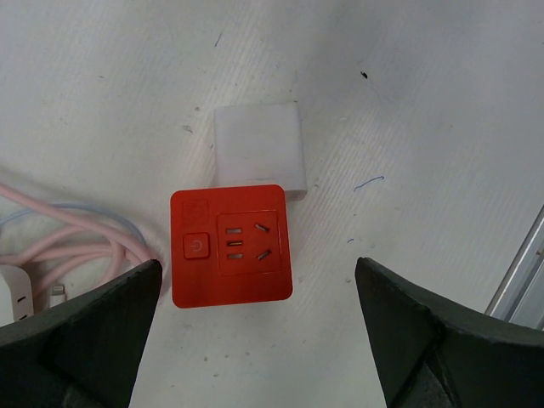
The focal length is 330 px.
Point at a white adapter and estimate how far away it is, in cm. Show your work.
Position in the image: (257, 138)
Endpoints: (216, 157), (303, 150)
Size in pixels = √((303 − 216)² + (157 − 150)²) = 87 px
Real size ≈ 5.2 cm
Distance from the camera = focal length × real size / size in pixels = 330 × 5.2 / 87 = 19.7 cm
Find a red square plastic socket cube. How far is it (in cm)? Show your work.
Position in the image: (231, 258)
Endpoints: (172, 250), (288, 241)
Size in pixels = √((288 − 172)² + (250 − 241)²) = 116 px
Real size ≈ 5.7 cm
Distance from the camera = focal length × real size / size in pixels = 330 × 5.7 / 116 = 16.2 cm
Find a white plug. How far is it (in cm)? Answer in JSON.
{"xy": [15, 289], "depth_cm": 20.0}
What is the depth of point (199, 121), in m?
0.227
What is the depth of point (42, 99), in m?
0.218
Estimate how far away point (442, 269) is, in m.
0.255
